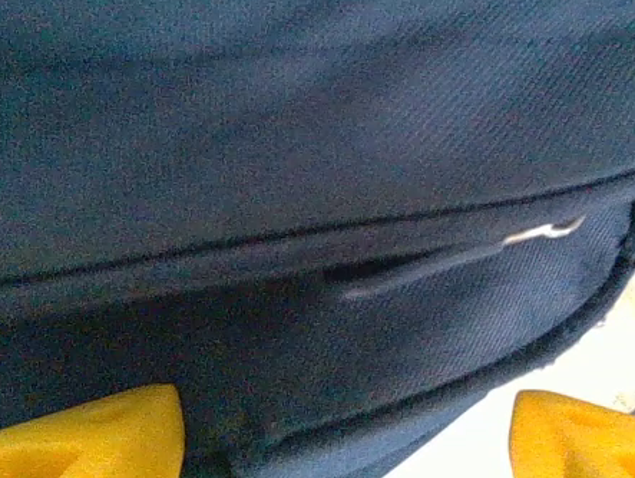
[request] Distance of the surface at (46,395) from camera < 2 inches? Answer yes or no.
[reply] no
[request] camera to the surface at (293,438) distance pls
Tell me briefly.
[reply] The estimated depth of the surface at (293,438) from the camera is 102 millimetres.
